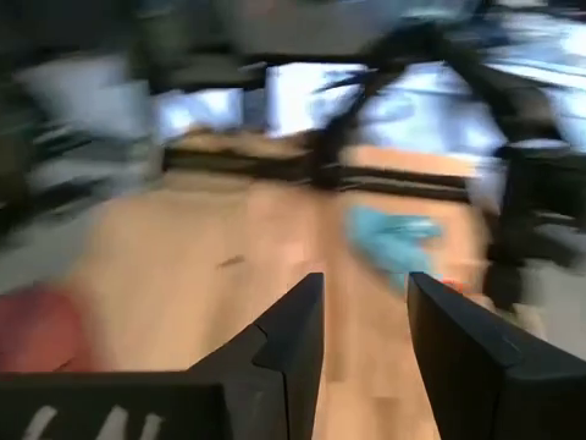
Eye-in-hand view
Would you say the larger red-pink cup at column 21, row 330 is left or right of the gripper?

Left.

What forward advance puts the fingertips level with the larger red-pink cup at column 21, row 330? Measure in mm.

175 mm.

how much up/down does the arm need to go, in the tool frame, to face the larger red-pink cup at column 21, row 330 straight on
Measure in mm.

142 mm down.

